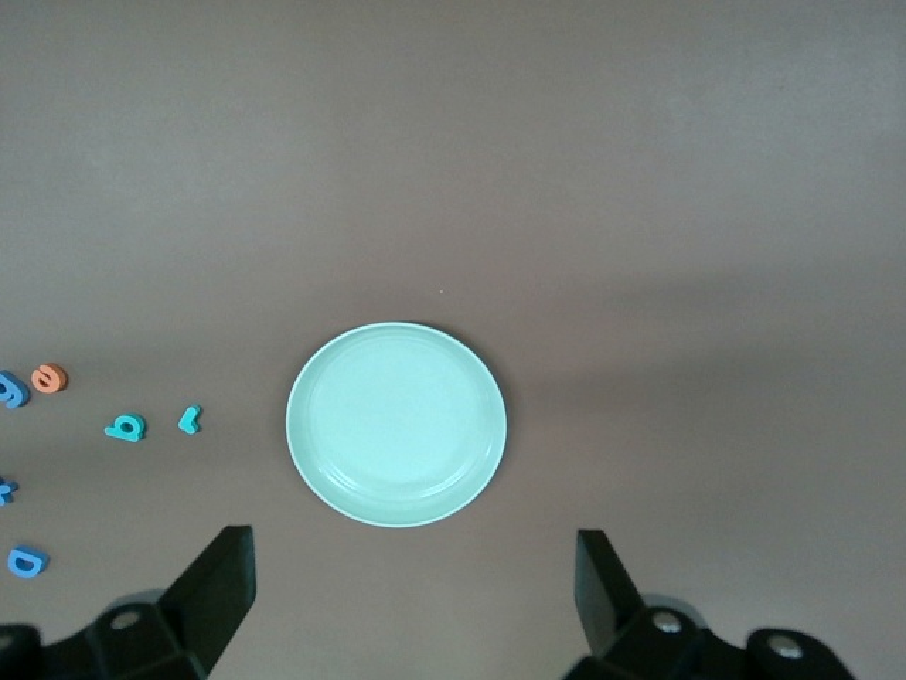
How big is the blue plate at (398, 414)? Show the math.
True span ≈ 19.9 cm
Edge pixels: (286, 425), (506, 425)
Apparent span = 506 - 286 = 220 px
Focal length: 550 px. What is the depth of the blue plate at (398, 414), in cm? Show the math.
Depth = focal length · true span / apparent span = 550 · 19.9 / 220 = 49.8 cm
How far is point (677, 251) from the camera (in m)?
0.484
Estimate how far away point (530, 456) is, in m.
0.529
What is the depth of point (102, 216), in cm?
47.3
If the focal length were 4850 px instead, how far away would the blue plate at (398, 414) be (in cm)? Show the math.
Depth = focal length · true span / apparent span = 4850 · 19.9 / 220 = 438.7 cm
